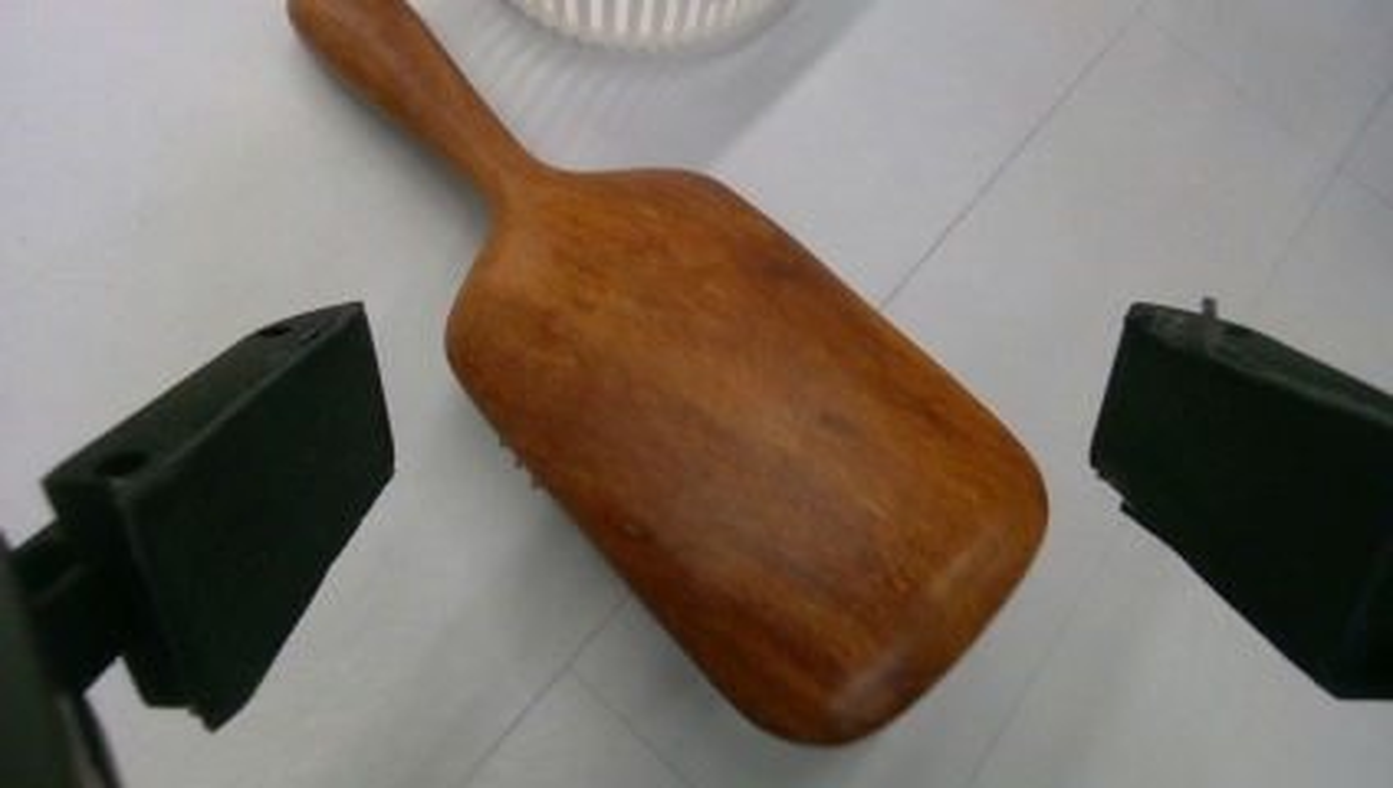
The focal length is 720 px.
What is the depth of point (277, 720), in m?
0.153
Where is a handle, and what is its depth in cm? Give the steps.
Pixel: (369, 37)
Opposite edges: (389, 112), (445, 57)
Size in the image = √((445 - 389)² + (112 - 57)²) = 78 px
Actual size ≈ 2.1 cm
Distance = focal length × actual size / size in the image = 720 × 2.1 / 78 = 19.4 cm
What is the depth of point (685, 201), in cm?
16.5
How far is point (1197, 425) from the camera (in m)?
0.076
